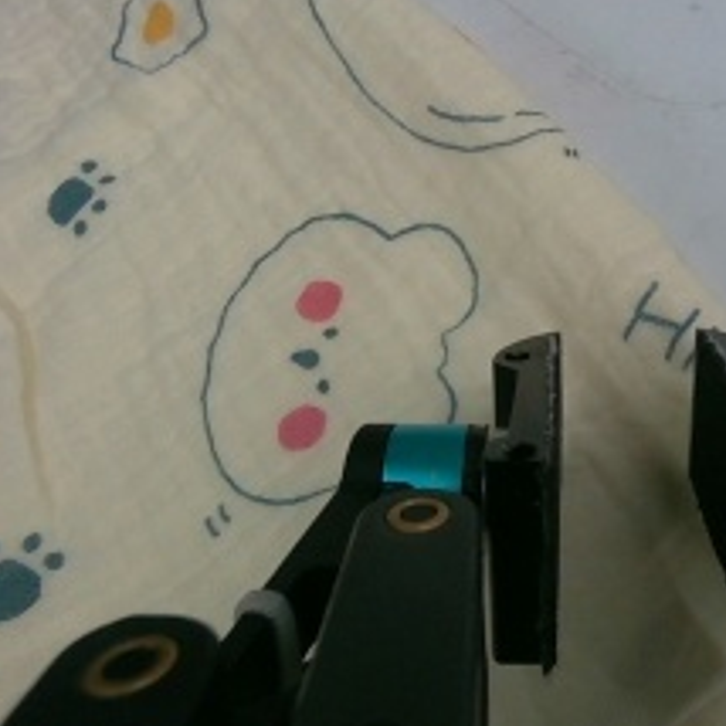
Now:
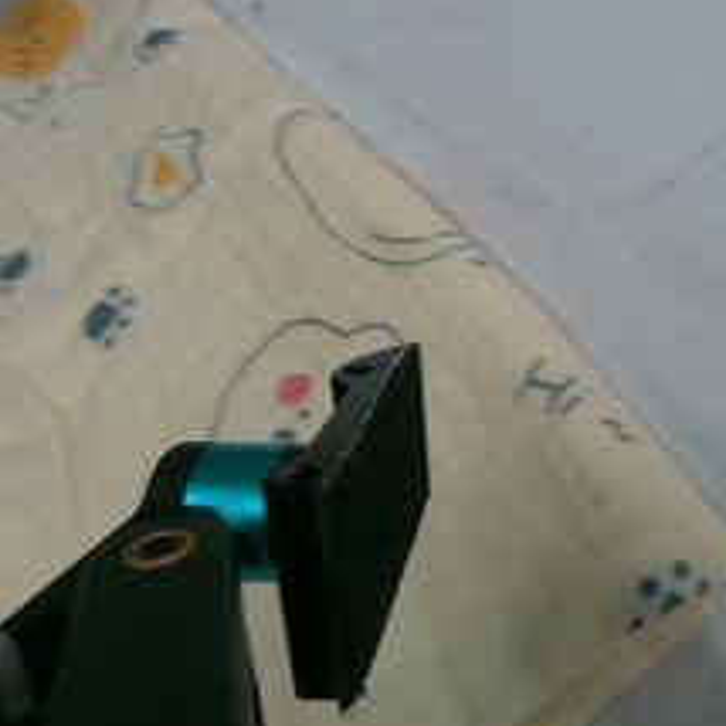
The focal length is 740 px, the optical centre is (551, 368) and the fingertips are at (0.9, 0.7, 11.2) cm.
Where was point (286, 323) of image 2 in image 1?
[312, 218]
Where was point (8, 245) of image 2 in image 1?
out of view
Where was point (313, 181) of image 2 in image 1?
[352, 39]
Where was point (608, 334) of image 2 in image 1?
[725, 254]
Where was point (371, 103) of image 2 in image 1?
out of view
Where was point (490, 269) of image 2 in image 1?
[583, 163]
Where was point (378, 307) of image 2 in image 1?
[435, 203]
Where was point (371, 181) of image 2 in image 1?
[430, 41]
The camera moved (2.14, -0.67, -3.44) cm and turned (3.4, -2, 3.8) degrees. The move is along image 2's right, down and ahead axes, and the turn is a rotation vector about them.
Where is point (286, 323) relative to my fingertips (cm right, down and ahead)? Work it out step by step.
Match in image 1: (312, 218)
Lens distortion: small
With the camera's turn undone = (312, 218) rotated by (-3.4, 2, -3.8) degrees = (335, 279)
Shift in x = 335 - 286 = 49 px
Pixels from centre = 335 - 551 = -216 px
Depth = (focal length * move right - pixels from centre * move ahead) / shift = (740 * 2.14 - (-216) * (-3.44)) / 49 = (1583.6 - 743.04) / 49 = 840.56 / 49 = 17.2 cm
Right of the camera = (x - centre x) * depth / focal length = (286 - 551) * 17.2 / 740 = -6.2 cm
Down from the camera = (y - centre y) * depth / focal length = (323 - 368) * 17.2 / 740 = -1.0 cm
From the fingertips = (right, down, depth) - fingertips = (-6.2, -1.0, 17.2) - (0.9, 0.7, 11.2) = (-7.1, -1.7, 6.0) cm
Between the fingers? no
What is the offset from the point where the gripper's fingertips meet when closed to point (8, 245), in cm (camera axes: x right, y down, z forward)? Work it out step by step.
Match in image 1: out of view, so can't triangulate
Depth: about 21.8 cm
Right of the camera: about -16.2 cm
Down from the camera: about -3.7 cm
From the fingertips = (right, down, depth) - fingertips = (-16.2, -3.7, 21.8) - (0.9, 0.7, 11.2) = (-17.1, -4.4, 10.6) cm
Between the fingers? no
